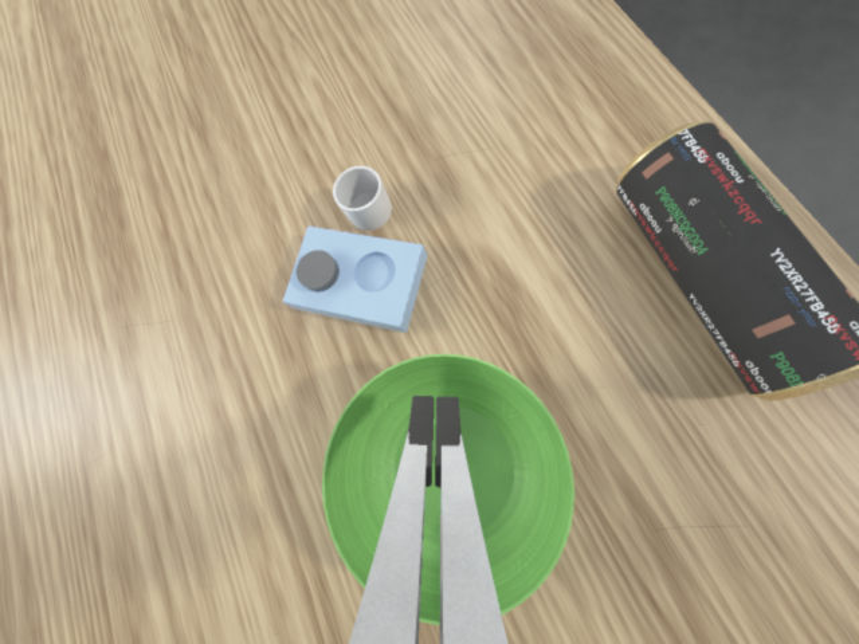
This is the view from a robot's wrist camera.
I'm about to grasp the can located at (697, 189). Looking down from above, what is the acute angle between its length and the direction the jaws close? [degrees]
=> 66°
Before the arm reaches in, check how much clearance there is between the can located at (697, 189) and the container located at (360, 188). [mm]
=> 136 mm
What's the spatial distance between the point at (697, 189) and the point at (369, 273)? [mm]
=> 178 mm
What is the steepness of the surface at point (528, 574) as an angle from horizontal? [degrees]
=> 80°
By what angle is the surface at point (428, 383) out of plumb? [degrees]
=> 34°
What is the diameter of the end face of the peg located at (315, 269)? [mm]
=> 25 mm
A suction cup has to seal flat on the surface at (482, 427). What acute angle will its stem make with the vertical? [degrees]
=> 0°
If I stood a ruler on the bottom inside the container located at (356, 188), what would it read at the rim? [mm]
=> 25 mm
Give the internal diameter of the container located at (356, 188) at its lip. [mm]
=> 28 mm
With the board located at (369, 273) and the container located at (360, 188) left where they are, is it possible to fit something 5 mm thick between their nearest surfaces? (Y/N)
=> Y
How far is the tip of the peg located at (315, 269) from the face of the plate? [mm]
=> 7 mm
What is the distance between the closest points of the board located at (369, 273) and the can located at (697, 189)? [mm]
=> 114 mm
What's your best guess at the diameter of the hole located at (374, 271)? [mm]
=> 26 mm
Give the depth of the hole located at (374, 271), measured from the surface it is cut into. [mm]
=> 5 mm
